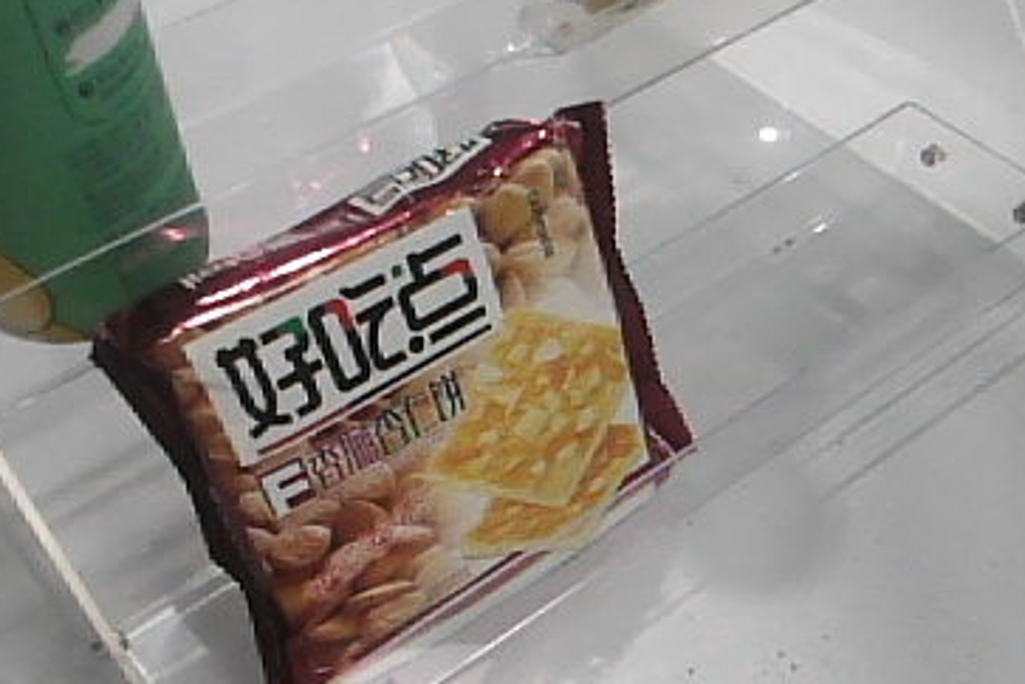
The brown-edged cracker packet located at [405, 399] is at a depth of 35.8 centimeters.
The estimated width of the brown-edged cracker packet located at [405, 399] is 13.4 centimeters.
